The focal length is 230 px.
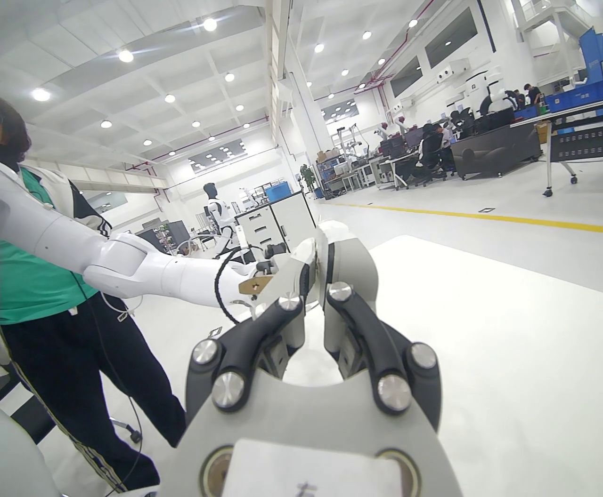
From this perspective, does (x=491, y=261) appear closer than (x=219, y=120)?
Yes

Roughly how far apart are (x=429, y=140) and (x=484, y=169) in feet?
4.733

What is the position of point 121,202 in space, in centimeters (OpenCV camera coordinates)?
(-484.6, -84.7, 574.3)

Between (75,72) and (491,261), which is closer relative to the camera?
(491,261)

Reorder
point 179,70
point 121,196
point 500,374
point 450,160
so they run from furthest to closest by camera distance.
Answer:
point 121,196 → point 450,160 → point 179,70 → point 500,374

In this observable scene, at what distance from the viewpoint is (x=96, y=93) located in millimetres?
3510

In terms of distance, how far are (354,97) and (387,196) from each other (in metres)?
3.623

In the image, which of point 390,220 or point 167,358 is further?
point 390,220

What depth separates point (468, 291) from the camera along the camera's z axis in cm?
38.5

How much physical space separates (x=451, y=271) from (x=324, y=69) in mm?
6519

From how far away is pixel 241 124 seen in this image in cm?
633.9

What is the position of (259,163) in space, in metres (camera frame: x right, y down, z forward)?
(-1.210, -1.996, 6.284)

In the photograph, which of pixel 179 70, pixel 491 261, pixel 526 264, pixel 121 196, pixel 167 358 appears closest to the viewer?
pixel 491 261

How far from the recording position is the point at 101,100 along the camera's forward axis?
3.708m

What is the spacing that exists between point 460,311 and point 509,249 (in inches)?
68.20

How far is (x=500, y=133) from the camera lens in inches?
125.10

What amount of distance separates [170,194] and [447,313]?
6898 mm

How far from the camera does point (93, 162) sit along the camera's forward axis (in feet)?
17.081

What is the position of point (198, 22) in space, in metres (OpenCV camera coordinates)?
(-1.513, -3.034, 3.015)

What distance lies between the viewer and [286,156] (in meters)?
6.335

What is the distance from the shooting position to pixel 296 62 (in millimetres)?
4465

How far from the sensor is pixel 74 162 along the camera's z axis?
481.2 centimetres

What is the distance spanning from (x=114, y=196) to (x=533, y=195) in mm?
8244
